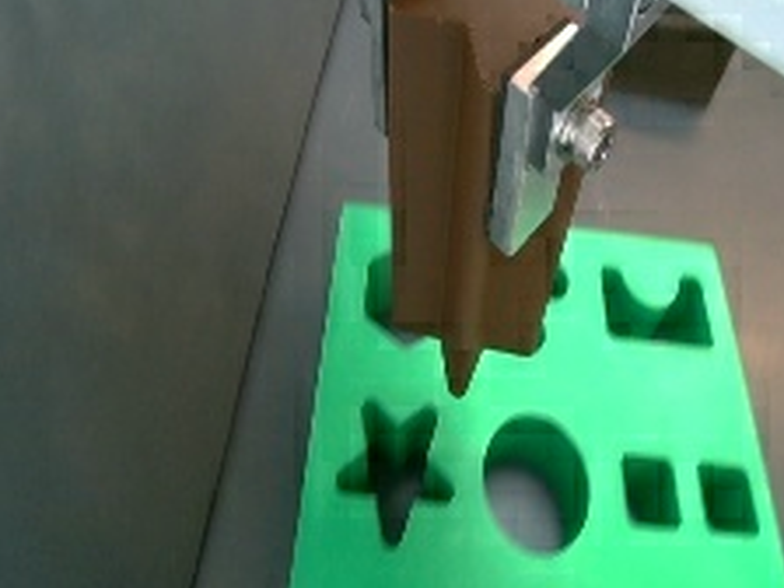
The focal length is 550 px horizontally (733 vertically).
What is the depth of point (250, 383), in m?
0.333
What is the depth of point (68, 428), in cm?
24.7
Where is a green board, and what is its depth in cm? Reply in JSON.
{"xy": [631, 411], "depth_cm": 28.6}
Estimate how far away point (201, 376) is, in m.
0.306
